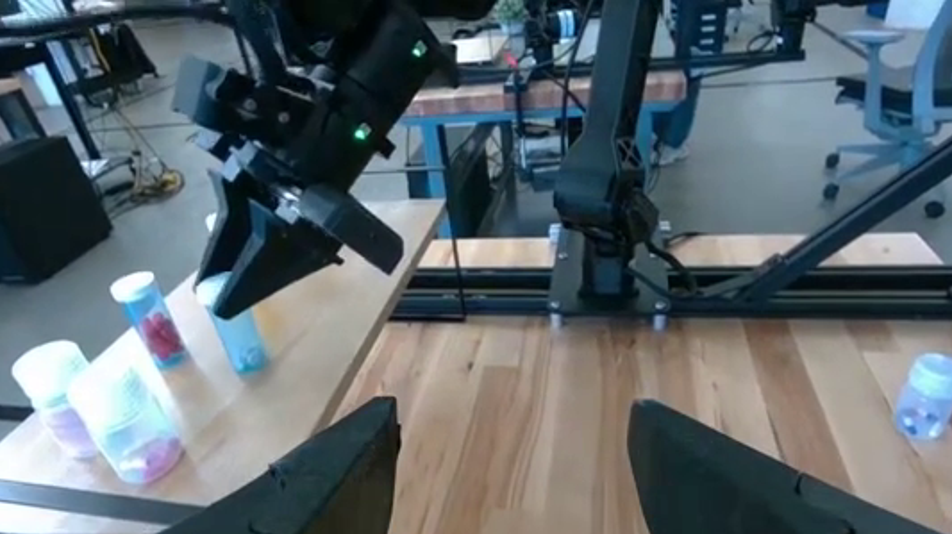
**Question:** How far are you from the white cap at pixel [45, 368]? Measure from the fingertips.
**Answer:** ~302mm

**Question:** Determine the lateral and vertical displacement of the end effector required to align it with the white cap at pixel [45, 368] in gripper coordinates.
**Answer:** 234mm left and 68mm down

